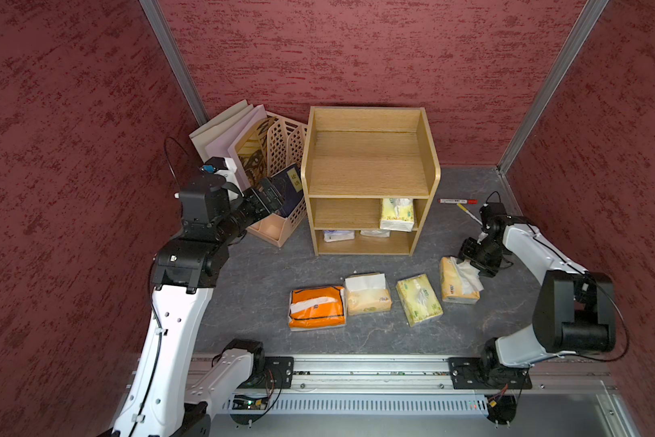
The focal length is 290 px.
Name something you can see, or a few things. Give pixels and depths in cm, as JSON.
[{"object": "orange tissue pack", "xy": [320, 306], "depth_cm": 79.0}, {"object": "cream tissue pack", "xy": [368, 293], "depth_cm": 83.8}]
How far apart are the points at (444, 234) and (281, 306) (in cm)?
59.3
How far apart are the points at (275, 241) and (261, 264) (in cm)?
8.5
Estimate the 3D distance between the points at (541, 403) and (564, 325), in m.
0.43
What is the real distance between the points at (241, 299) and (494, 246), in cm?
73.0
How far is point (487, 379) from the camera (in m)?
0.71
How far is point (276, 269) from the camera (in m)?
0.94
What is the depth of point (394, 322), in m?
0.84
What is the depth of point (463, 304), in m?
0.87
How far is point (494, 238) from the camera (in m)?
0.69
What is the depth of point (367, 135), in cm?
87.1
